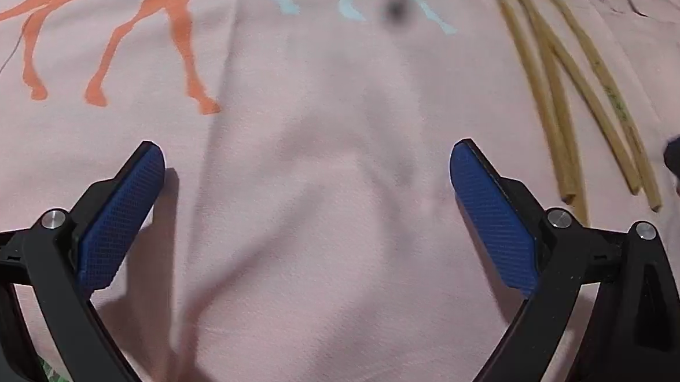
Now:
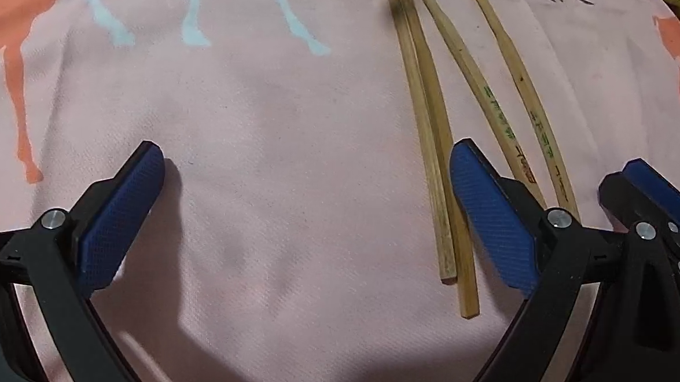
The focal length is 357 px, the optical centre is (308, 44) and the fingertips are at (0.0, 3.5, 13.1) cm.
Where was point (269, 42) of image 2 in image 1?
[411, 21]
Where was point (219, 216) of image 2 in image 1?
[394, 141]
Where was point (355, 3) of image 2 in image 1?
[470, 0]
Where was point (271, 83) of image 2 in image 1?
[418, 48]
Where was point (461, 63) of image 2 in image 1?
[554, 50]
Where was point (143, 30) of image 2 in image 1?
[306, 4]
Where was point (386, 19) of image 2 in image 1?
[496, 13]
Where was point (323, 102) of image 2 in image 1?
[460, 66]
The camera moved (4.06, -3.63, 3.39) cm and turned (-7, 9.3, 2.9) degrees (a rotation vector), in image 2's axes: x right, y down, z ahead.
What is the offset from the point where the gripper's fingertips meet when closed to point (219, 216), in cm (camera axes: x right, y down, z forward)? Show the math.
Match in image 1: (394, 141)
Lens distortion: too large to triangulate
Depth ≈ 10.4 cm
Right of the camera ≈ -2.9 cm
Down from the camera ≈ 5.6 cm
Offset = (right, down, depth) - fingertips = (-2.9, 5.6, 10.4) - (0.0, 3.5, 13.1) = (-2.9, 2.1, -2.7) cm
If I closed now, would that point be between the fingertips? maybe
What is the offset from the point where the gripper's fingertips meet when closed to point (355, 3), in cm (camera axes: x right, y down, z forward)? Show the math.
Match in image 1: (470, 0)
Lens distortion: too large to triangulate
Depth ≈ 17.8 cm
Right of the camera = (x - centre x) · depth / focal length = (355 - 308) · 17.8 / 357 = 2.3 cm
Down from the camera = (y - centre y) · depth / focal length = (3 - 44) · 17.8 / 357 = -2.0 cm
Offset = (right, down, depth) - fingertips = (2.3, -2.0, 17.8) - (0.0, 3.5, 13.1) = (2.3, -5.5, 4.7) cm
If I closed now, would that point be between the fingertips? no
